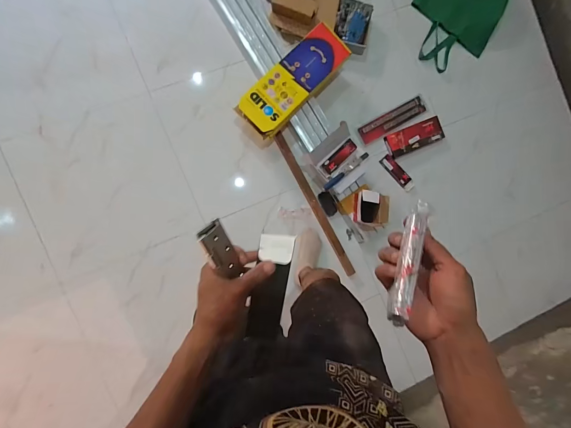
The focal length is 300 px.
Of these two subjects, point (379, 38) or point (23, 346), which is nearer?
point (23, 346)

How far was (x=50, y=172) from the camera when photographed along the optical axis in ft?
3.738

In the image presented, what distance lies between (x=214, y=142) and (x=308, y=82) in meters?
0.458

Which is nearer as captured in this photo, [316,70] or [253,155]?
[316,70]

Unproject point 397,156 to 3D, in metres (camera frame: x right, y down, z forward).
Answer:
(0.511, -0.261, 1.356)

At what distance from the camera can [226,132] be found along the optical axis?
1.276m

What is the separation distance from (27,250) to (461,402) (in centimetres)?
143.8

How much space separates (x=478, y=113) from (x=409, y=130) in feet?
1.255

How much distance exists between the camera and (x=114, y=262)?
3.972 feet

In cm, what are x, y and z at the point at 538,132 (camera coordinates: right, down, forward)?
(121.1, -38.9, 142.4)

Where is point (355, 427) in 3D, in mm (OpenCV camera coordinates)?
(76, 231, 320)

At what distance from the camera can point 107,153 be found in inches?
47.04

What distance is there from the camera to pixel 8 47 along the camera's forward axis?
1.049 m

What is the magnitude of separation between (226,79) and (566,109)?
1.636m

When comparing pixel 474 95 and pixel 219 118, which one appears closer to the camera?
pixel 219 118

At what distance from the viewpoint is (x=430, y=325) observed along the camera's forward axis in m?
0.338

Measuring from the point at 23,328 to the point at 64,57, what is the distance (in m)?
1.050

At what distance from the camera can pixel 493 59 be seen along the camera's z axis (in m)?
1.350

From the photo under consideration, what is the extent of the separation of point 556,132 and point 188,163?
1742mm

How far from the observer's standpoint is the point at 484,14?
1319mm

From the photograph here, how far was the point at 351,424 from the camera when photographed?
0.323 meters
